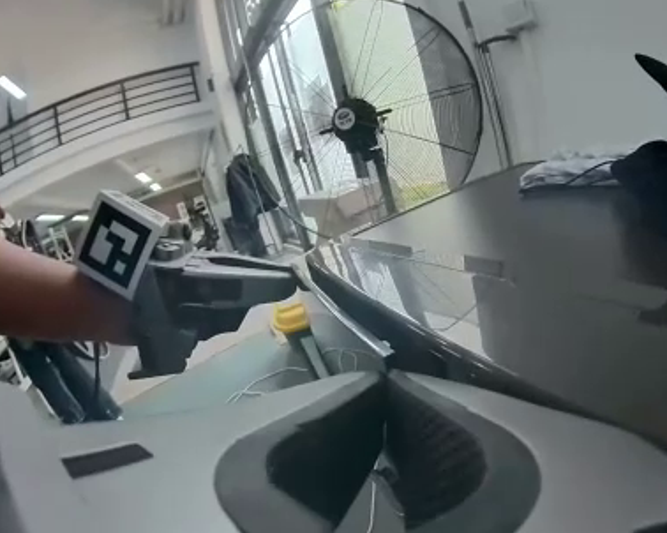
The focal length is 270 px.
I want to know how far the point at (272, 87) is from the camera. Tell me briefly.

The point at (272, 87) sits about 263 cm away.

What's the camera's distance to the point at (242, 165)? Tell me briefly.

Roughly 319 cm from the viewpoint.

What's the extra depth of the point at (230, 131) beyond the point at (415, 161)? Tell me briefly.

I'd say 271 cm.

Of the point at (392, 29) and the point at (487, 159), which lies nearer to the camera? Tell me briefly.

It's the point at (487, 159).

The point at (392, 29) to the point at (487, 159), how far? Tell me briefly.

Best guess: 103 cm.

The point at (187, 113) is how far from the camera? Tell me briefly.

That's 399 cm.

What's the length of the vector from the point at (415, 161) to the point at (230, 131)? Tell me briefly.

They're about 366 cm apart.

